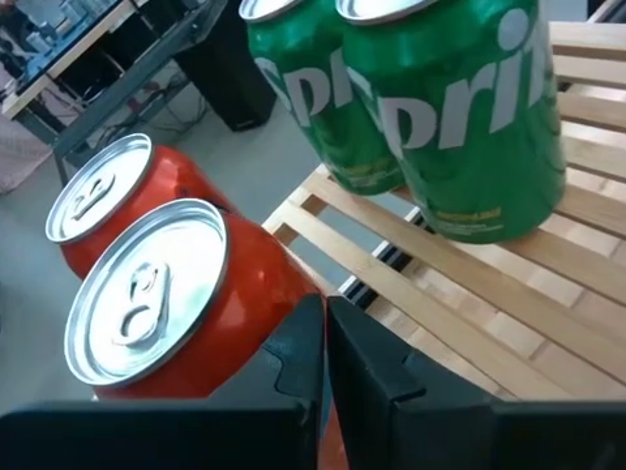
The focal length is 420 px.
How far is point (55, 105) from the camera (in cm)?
247.8
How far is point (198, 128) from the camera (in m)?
2.756
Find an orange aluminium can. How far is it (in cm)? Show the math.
Position in the image: (138, 175)
Endpoints: (46, 233), (195, 166)
Size in pixels = sqrt((195 - 46)^2 + (233 - 166)^2) = 163 px
Real size ≈ 6.2 cm
Depth = focal length * real size / size in pixels = 420 * 6.2 / 163 = 16.0 cm
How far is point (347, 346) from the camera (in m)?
0.080
